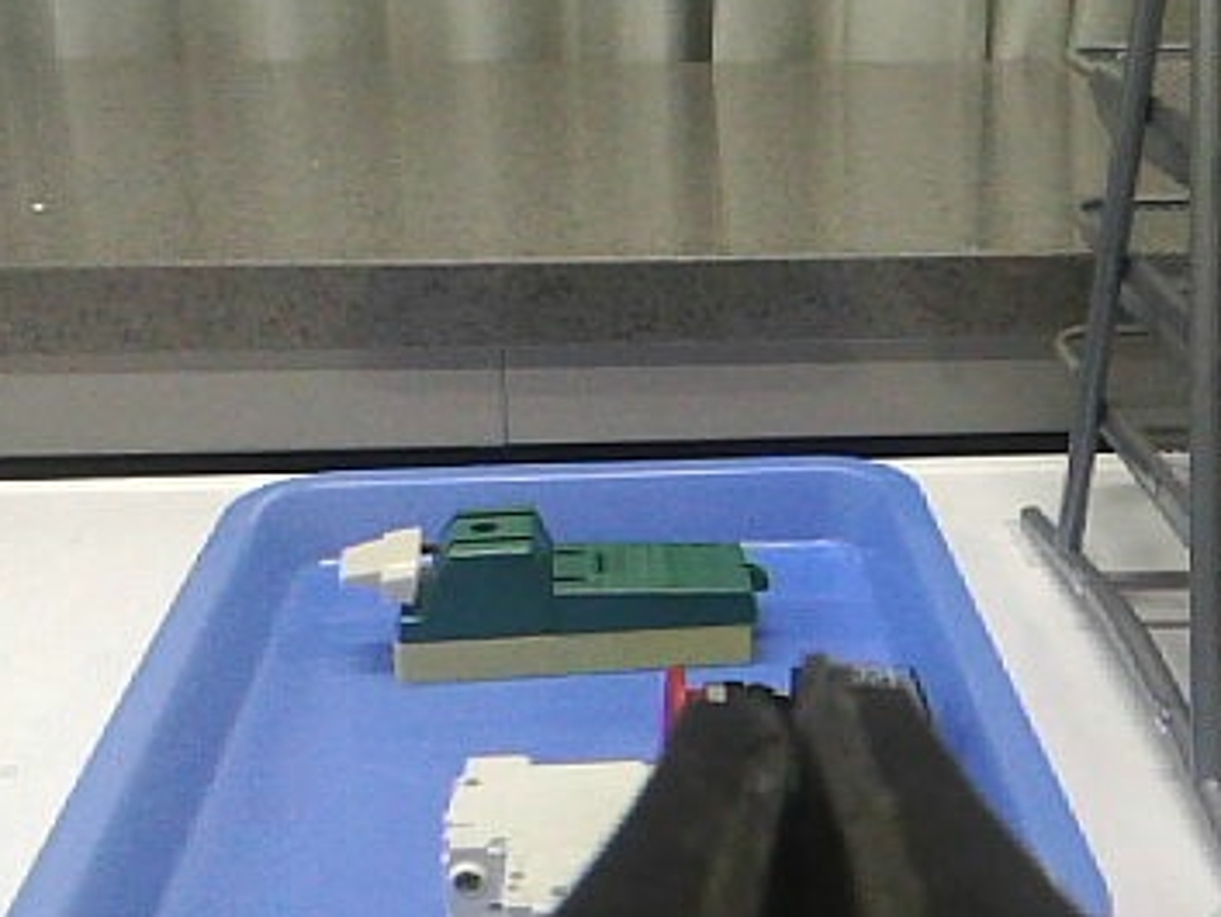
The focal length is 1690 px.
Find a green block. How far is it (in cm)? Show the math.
Position in the image: (575, 603)
Endpoints: (407, 599), (766, 581)
Span in the image = √((766 - 407)² + (599 - 581)²) = 359 px
True span ≈ 12.3 cm
Distance from the camera = focal length · true span / span in the image = 1690 · 12.3 / 359 = 57.9 cm
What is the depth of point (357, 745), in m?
0.53
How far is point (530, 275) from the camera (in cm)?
73.7
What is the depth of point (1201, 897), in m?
0.47
